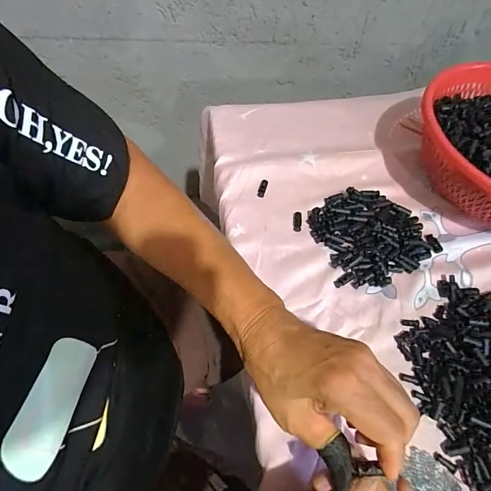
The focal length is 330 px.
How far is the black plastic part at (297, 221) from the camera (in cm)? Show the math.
Endpoints: (297, 211), (297, 232)
Real size ≈ 2.5 cm
Apparent size = 232 − 211 = 21 px
Depth = focal length × real size ÷ apparent size = 330 × 2.5 ÷ 21 = 39.3 cm
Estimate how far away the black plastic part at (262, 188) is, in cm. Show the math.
Endpoints: (265, 179), (259, 198)
Real size ≈ 2.5 cm
Apparent size = √((265 − 259)² + (198 − 179)²) = 20 px
Depth = focal length × real size ÷ apparent size = 330 × 2.5 ÷ 20 = 41.2 cm
